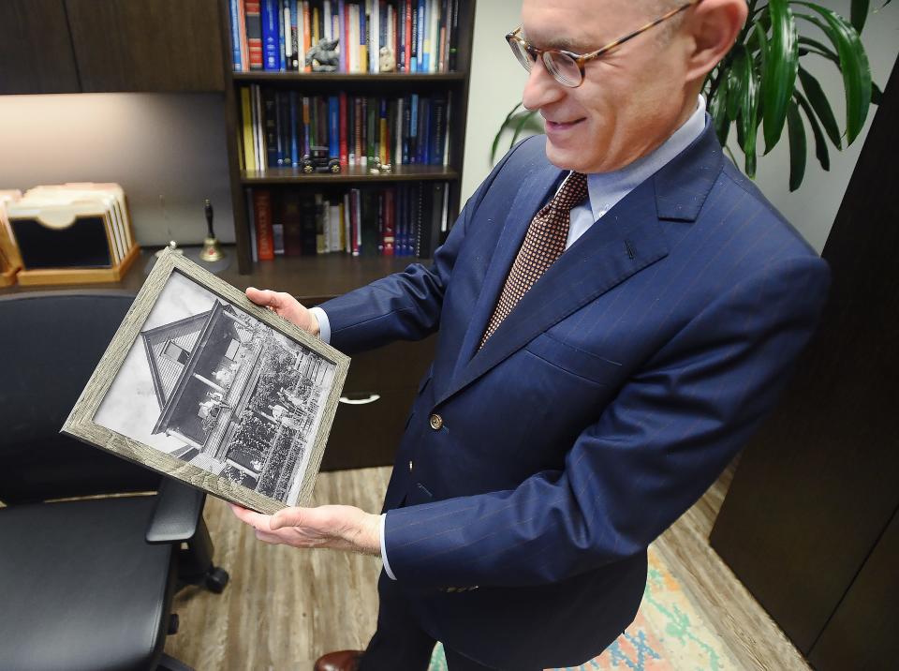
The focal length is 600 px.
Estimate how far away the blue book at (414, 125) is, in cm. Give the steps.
Opposite edges: (415, 94), (412, 163)
Physical span ≈ 22.9 cm
Span in pixels = √((415 − 412)² + (163 − 94)²) = 69 px
Distance = focal length × physical span / span in pixels = 600 × 22.9 / 69 = 199.1 cm
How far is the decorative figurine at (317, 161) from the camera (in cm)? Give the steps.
Opposite edges: (299, 161), (340, 161)
Physical span ≈ 12.9 cm
Span in pixels = 340 − 299 = 41 px
Distance = focal length × physical span / span in pixels = 600 × 12.9 / 41 = 188.8 cm
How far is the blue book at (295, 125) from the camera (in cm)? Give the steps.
Opposite edges: (293, 92), (295, 167)
Physical span ≈ 23.8 cm
Span in pixels = √((295 − 293)² + (167 − 92)²) = 75 px
Distance = focal length × physical span / span in pixels = 600 × 23.8 / 75 = 190.4 cm
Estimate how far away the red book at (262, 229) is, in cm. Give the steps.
Opposite edges: (261, 189), (266, 260)
Physical span ≈ 23.8 cm
Span in pixels = √((266 − 261)² + (260 − 189)²) = 71 px
Distance = focal length × physical span / span in pixels = 600 × 23.8 / 71 = 201.1 cm
